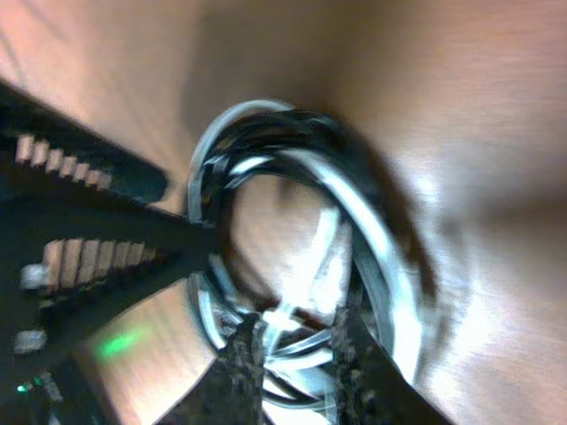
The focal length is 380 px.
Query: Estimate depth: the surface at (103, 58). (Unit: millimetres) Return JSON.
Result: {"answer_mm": 224}
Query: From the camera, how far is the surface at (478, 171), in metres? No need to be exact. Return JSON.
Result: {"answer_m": 0.12}
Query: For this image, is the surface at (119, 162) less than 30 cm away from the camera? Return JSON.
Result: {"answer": true}
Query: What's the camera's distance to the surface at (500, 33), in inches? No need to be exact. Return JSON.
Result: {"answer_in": 4}
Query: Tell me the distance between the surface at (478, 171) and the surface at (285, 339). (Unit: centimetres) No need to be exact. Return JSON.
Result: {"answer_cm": 10}
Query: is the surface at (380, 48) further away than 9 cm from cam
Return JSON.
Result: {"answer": true}
